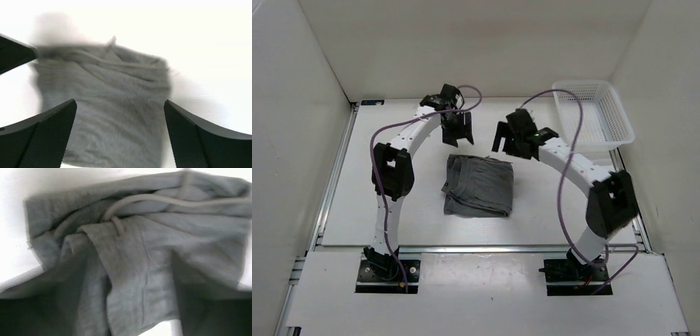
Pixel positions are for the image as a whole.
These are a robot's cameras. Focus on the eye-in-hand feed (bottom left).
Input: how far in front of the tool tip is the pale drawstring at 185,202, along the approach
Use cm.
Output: 8.5 cm
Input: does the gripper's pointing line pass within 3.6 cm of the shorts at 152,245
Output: No
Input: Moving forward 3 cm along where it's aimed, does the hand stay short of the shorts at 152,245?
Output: Yes
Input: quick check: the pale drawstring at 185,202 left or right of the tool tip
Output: Right
